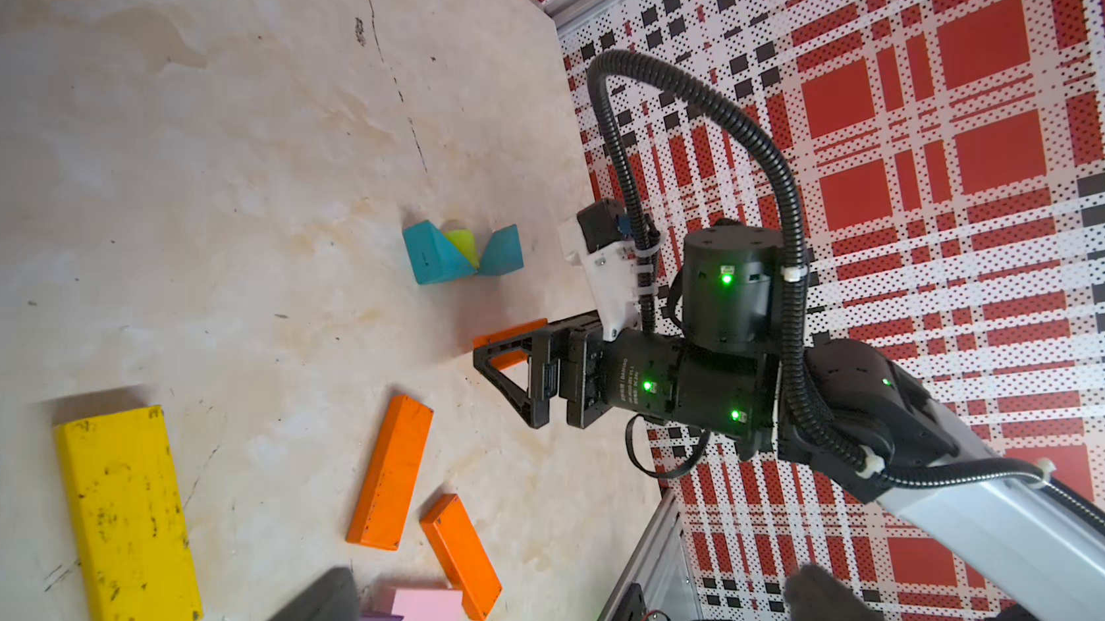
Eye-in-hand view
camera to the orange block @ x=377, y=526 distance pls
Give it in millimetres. 268 millimetres
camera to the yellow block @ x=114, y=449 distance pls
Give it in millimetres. 175 millimetres
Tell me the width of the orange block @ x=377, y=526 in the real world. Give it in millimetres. 31 millimetres
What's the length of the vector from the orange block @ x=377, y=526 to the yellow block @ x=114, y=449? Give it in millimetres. 130 millimetres
